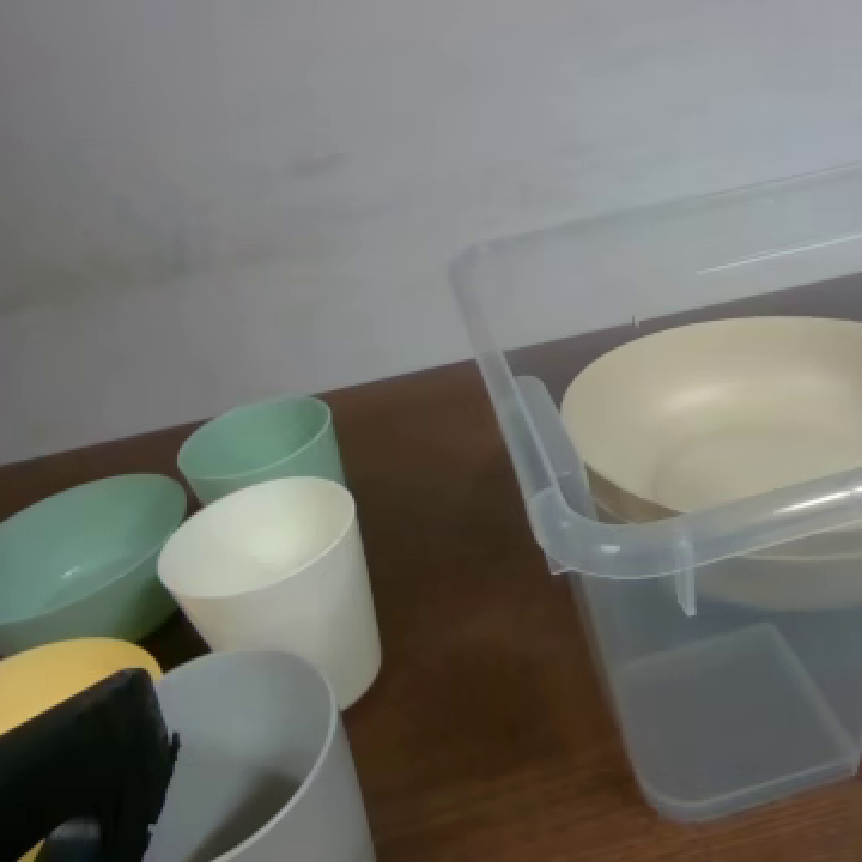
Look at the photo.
the green bowl at <51, 583> observed depth	43.3 centimeters
the yellow bowl at <29, 681> left/right of gripper	left
the green bowl at <51, 583> L/R of the jaws	left
the yellow bowl at <29, 681> forward separation from the fingertips along the gripper's axis	16.7 centimeters
